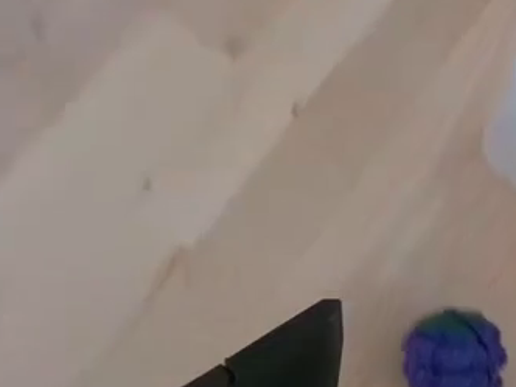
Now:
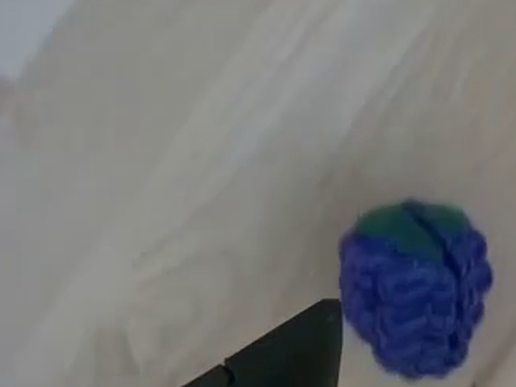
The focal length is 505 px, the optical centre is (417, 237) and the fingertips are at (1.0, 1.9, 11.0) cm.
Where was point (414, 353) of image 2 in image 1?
out of view
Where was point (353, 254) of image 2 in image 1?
[414, 342]
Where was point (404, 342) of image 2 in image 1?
out of view
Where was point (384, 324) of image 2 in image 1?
out of view
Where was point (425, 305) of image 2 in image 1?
[464, 373]
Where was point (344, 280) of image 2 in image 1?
[408, 363]
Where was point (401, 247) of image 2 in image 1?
[447, 332]
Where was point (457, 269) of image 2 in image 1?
[485, 345]
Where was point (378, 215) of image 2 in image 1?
[428, 316]
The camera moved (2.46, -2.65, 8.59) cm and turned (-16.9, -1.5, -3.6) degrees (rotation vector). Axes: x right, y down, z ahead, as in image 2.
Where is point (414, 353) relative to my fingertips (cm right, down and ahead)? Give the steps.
In image 1: out of view, so can't triangulate
Depth ~ 15.4 cm
Right of the camera = (x - centre x) * depth / focal length = (414 - 417) * 15.4 / 505 = -0.1 cm
Down from the camera = (y - centre y) * depth / focal length = (353 - 237) * 15.4 / 505 = 3.5 cm
Offset = (right, down, depth) - fingertips = (-0.1, 3.5, 15.4) - (1.0, 1.9, 11.0) = (-1.1, 1.6, 4.4) cm
Would closing now pinch that exact spot? no
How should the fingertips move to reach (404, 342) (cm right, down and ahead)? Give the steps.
In image 1: out of view, so can't triangulate
Depth ~ 15.2 cm
Right of the camera = (x - centre x) * depth / focal length = (404 - 417) * 15.2 / 505 = -0.4 cm
Down from the camera = (y - centre y) * depth / focal length = (342 - 237) * 15.2 / 505 = 3.2 cm
Offset = (right, down, depth) - fingertips = (-0.4, 3.2, 15.2) - (1.0, 1.9, 11.0) = (-1.4, 1.3, 4.2) cm
Would closing now pinch that exact spot? no
